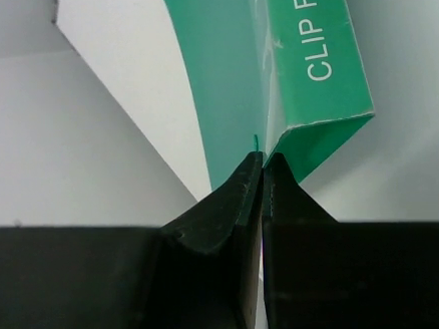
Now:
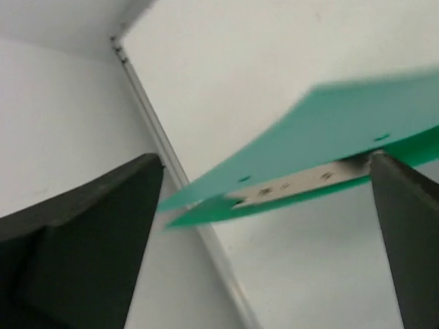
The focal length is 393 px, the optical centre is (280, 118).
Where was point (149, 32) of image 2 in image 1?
[74, 1]
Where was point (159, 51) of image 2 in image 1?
[92, 22]
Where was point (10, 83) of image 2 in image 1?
out of view
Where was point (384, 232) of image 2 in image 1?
on the gripper
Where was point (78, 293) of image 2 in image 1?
on the gripper
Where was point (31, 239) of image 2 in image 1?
on the gripper
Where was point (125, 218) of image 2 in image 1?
on the gripper
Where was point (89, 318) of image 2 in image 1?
on the gripper
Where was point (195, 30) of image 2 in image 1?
out of view
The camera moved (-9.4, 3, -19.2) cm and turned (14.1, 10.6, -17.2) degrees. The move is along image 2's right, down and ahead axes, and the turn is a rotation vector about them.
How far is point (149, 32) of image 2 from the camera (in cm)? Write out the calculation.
Same point in image 1: (74, 1)
Lens distortion: small
Without the rotation = (74, 1) rotated by (-14.1, -10.6, 17.2) degrees = (22, 24)
Parallax in x = 22 - 149 = -127 px
Pixels from centre = 22 - 280 = -258 px
Depth = (focal length * move right - pixels from centre * move ahead) / parallax = (393 * (-9.4) - (-258) * (-19.2)) / (-127) = (-3694.2 - 4953.6) / (-127) = -8647.8 / (-127) = 68.1 cm
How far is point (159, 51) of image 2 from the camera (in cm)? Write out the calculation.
Same point in image 1: (92, 22)
Lens distortion: small
Without the rotation = (92, 22) rotated by (-14.1, -10.6, 17.2) degrees = (32, 50)
Parallax in x = 32 - 159 = -127 px
Pixels from centre = 32 - 280 = -248 px
Depth = (focal length * move right - pixels from centre * move ahead) / parallax = (393 * (-9.4) - (-248) * (-19.2)) / (-127) = (-3694.2 - 4761.6) / (-127) = -8455.8 / (-127) = 66.6 cm
